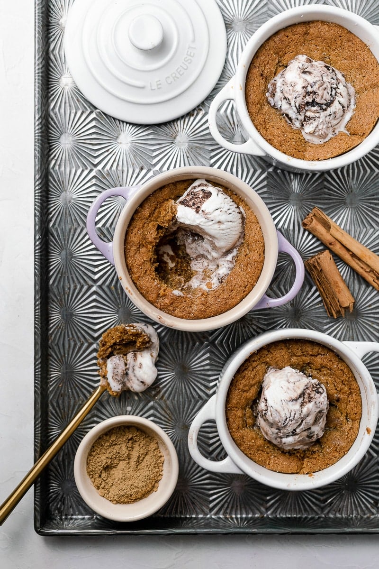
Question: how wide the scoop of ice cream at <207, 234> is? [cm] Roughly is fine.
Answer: 5cm

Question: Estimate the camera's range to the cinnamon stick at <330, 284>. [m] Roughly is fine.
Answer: 0.46m

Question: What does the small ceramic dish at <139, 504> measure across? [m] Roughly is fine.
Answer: 0.07m

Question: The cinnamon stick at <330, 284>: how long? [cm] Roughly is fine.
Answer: 4cm

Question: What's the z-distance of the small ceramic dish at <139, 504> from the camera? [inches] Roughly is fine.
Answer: 18in

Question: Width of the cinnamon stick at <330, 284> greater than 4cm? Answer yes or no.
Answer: no

